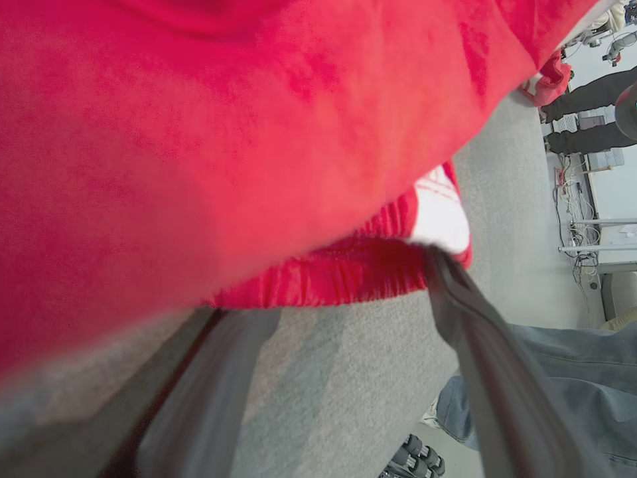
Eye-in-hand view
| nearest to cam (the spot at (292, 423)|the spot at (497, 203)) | the spot at (292, 423) |
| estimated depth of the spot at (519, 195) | 297 mm |
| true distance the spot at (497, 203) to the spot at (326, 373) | 206 mm |
